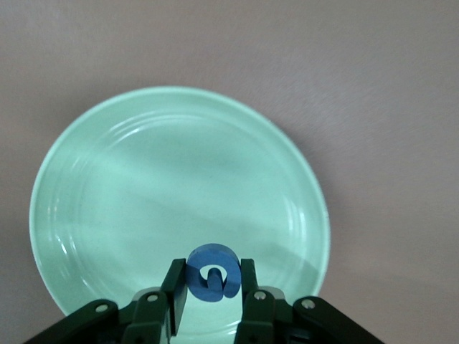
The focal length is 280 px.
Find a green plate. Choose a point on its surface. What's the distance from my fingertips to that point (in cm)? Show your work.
Where the fingertips would meet: pixel (213, 274), depth ≈ 16.4 cm
Green plate: pixel (163, 172), depth ≈ 19.3 cm
Ahead = object depth - fingertip depth = 19.3 - 16.4 = 2.9 cm
Right of the fingertips ≈ -3.6 cm
Down from the fingertips ≈ -6.0 cm
Total distance = √(ahead² + right² + down²) = √(2.9² + (-3.6)² + (-6.0)²) = 7.6 cm
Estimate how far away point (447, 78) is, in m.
0.17
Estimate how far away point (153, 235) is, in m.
0.20
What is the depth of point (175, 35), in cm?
17.8
